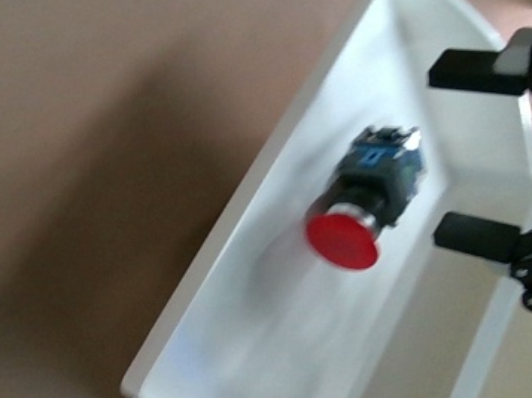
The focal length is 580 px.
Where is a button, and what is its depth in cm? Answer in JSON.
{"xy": [364, 194], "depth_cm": 28.8}
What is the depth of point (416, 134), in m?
0.31
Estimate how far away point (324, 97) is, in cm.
28.0
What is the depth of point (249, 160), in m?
0.48
